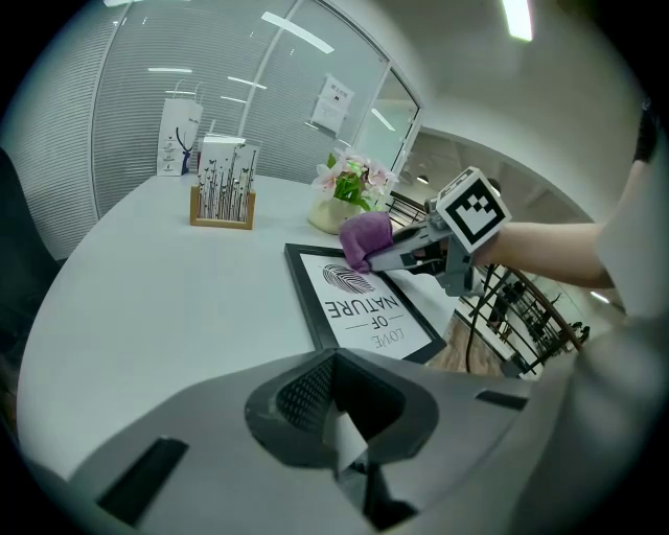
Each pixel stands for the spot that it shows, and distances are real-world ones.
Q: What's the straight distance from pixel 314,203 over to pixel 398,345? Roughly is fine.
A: The distance is about 33cm.
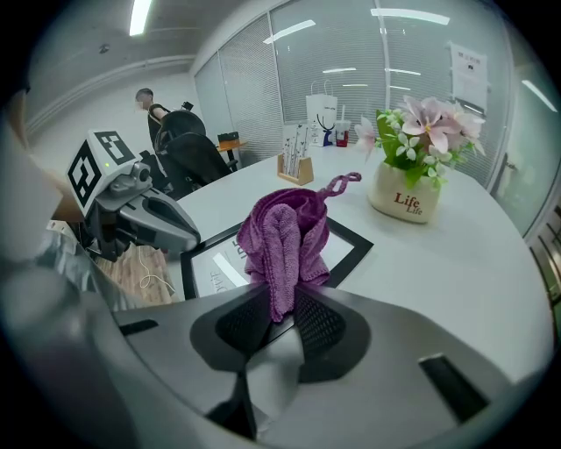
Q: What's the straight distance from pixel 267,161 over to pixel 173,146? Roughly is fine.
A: The distance is about 40cm.
